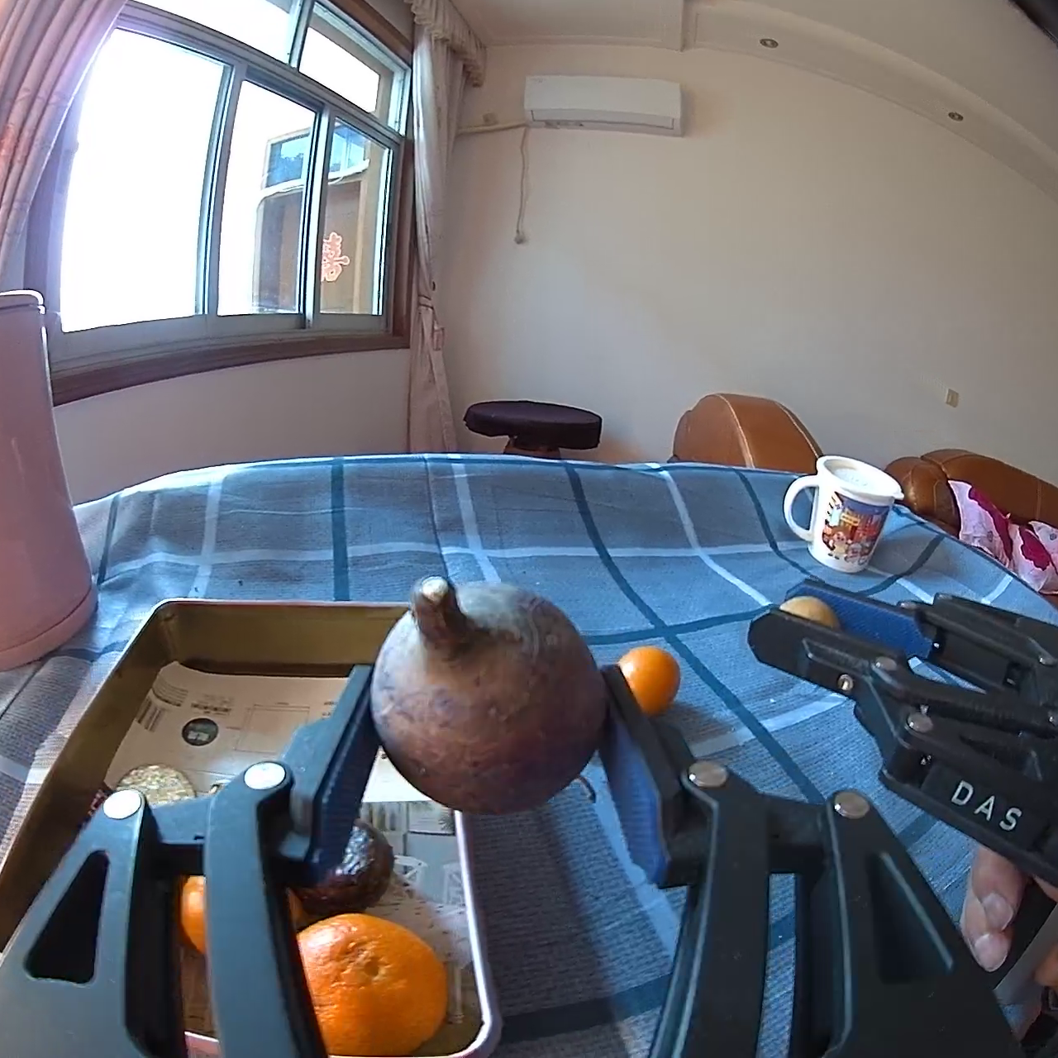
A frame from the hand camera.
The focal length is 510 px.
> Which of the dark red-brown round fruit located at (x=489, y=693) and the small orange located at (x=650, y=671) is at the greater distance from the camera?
The small orange
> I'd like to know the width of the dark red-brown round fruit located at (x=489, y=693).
4.6 cm
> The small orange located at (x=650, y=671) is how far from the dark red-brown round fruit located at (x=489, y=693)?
17.2 cm
